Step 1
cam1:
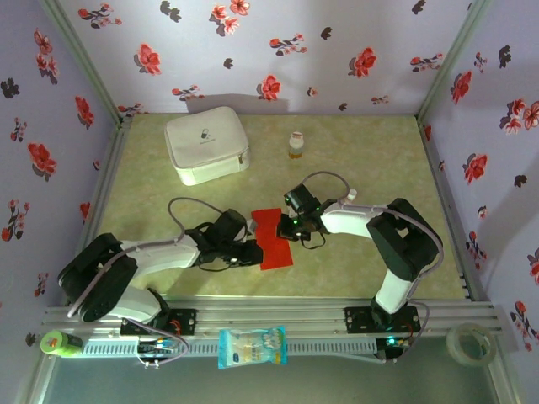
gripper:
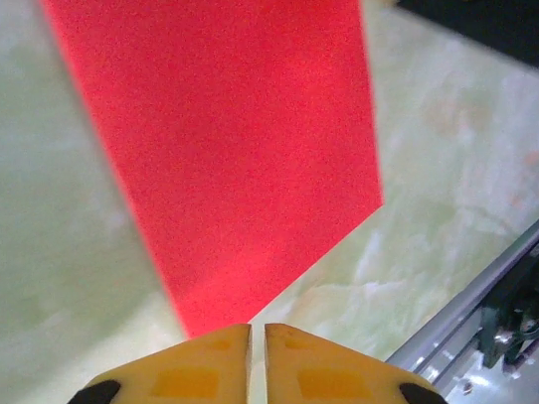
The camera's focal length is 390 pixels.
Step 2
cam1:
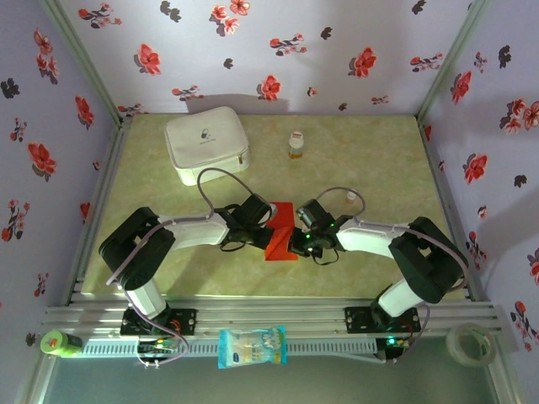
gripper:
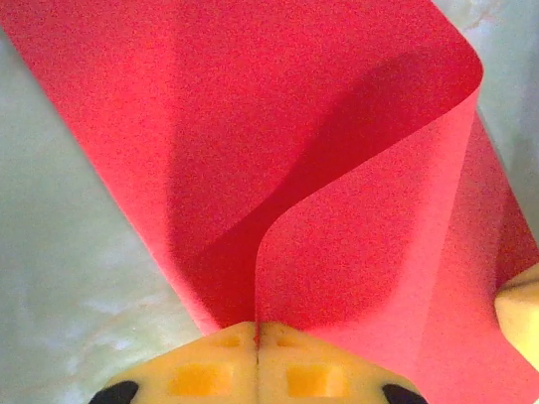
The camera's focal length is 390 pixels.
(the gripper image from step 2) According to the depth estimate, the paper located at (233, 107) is 95 mm from the camera.
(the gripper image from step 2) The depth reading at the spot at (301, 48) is 99 mm.
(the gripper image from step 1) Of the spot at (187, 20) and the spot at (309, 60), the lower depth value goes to the spot at (187, 20).
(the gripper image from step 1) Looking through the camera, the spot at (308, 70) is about 122 mm away.
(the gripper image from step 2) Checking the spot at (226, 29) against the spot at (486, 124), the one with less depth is the spot at (226, 29).
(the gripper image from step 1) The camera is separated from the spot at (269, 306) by 137 mm.
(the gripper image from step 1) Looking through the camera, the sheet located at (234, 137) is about 110 mm away.
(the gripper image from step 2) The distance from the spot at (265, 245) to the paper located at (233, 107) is 35 mm.
